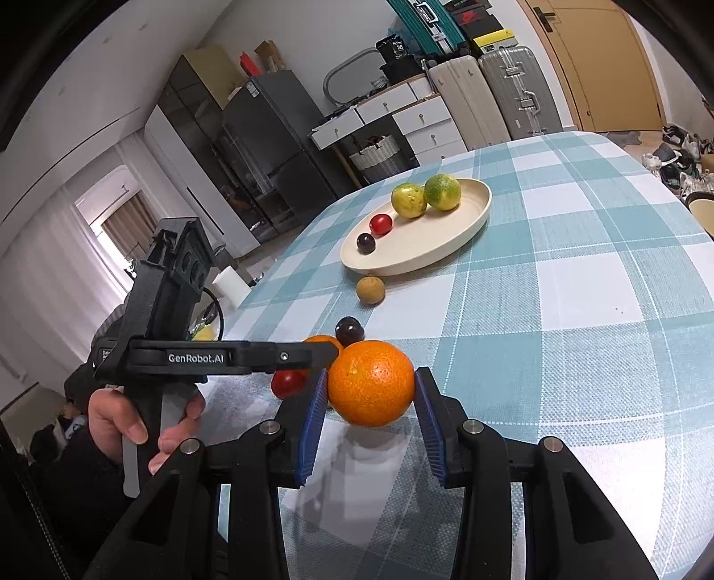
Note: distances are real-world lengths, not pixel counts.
How far do you reckon pixel (419, 224) is from pixel (547, 333)?
=> 24.0 cm
Say which is more distant from the camera: pixel (476, 120) or pixel (372, 460).
=> pixel (476, 120)
What's nearer the camera in this picture, pixel (571, 336) or pixel (193, 172)?
=> pixel (571, 336)
which is deeper pixel (411, 491) or pixel (419, 224)
=> pixel (419, 224)
Say the depth of pixel (547, 333).
=> 15.3 cm
how far is it pixel (411, 491) to pixel (571, 336)
=> 13.7 cm
Distance of pixel (372, 460) relative to pixel (476, 120)?
=> 182.6 cm
